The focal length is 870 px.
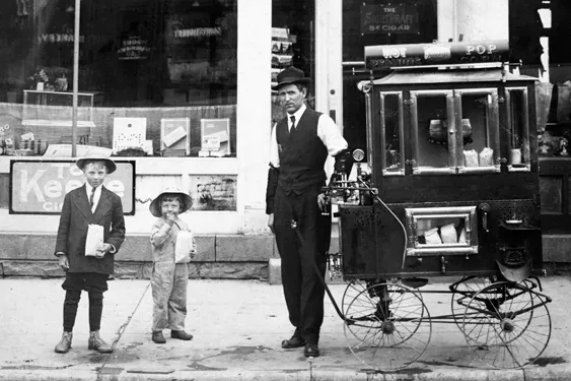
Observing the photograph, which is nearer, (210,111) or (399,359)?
(399,359)

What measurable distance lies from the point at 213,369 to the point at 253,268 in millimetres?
3331

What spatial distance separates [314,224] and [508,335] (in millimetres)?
1881

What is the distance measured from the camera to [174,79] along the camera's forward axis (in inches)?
408

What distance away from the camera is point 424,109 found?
666 cm

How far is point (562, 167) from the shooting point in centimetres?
1017

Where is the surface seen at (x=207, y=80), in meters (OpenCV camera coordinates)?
(-0.93, -1.30, 10.32)

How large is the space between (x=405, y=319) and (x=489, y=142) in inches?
58.4

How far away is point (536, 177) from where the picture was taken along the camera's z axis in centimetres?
655

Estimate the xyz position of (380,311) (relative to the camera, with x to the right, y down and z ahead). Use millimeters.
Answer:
(742, 940, 6758)

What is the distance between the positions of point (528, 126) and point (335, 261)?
183cm

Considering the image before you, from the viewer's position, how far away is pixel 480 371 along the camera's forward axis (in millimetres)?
6454

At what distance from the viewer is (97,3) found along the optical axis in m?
10.4

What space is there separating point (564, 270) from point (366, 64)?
4.58 meters

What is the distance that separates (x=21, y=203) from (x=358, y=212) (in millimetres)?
4933

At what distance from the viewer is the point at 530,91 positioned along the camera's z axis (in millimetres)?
6502

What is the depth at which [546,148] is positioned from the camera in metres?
10.3

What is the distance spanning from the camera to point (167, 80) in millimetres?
10363

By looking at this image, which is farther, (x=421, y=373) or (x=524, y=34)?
(x=524, y=34)

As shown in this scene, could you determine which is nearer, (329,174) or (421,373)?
(421,373)

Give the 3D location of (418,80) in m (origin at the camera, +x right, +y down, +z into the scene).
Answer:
(1.00, -0.82, 6.50)
